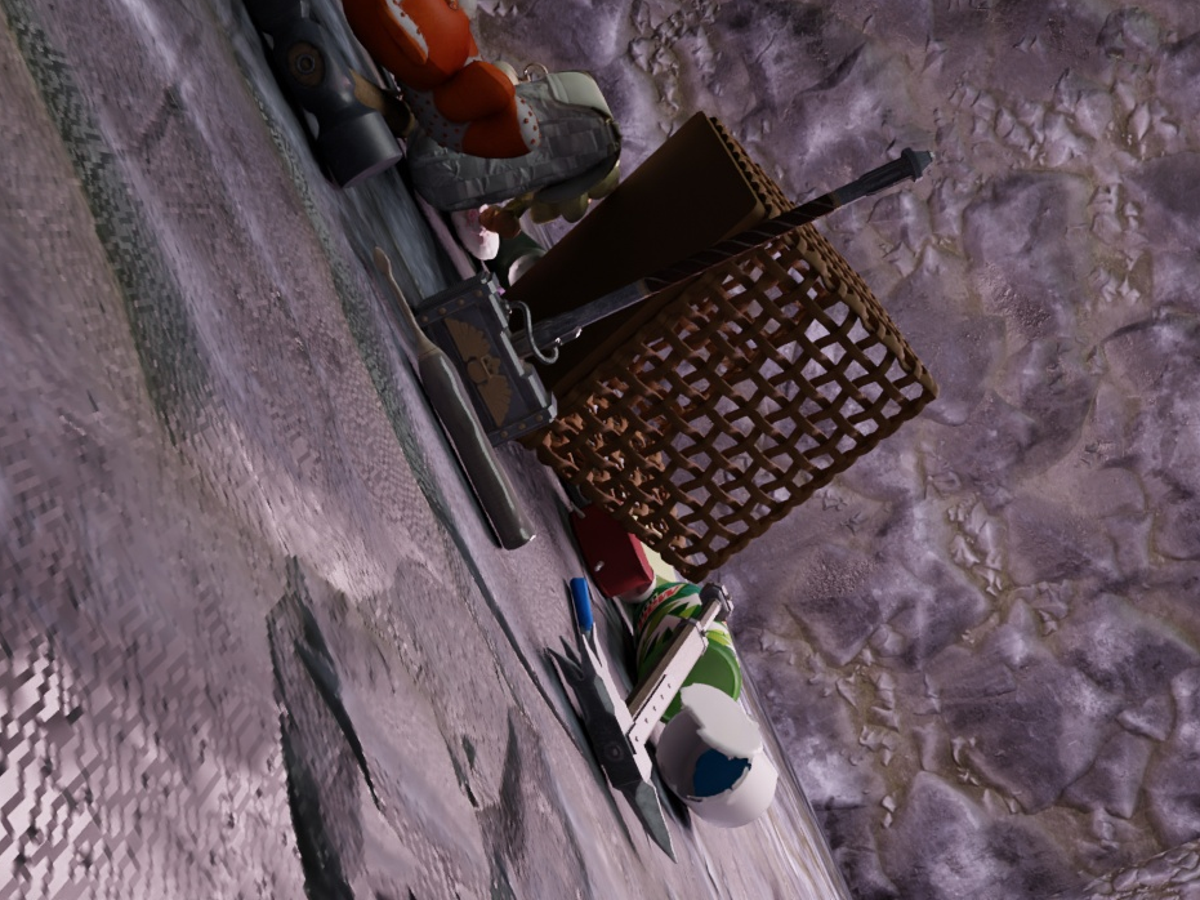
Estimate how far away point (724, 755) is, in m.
0.847
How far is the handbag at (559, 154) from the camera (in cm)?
97.6
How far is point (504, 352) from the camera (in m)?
0.697
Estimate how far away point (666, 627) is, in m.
0.967
